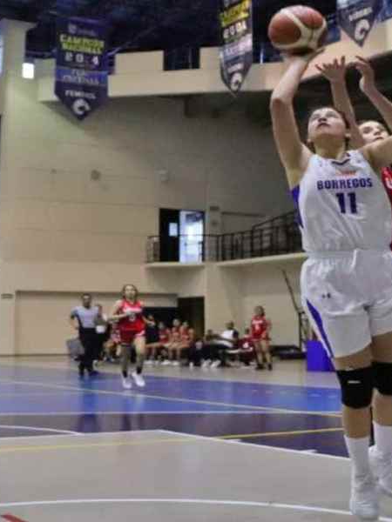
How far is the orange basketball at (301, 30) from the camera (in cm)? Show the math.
Opposite edges: (268, 28), (326, 28)
Actual span ≈ 28.0 cm
Span in pixels = 326 - 268 = 58 px
Focal length ≈ 860 px
Distance = focal length · actual span / span in pixels = 860 · 28.0 / 58 = 415.2 cm
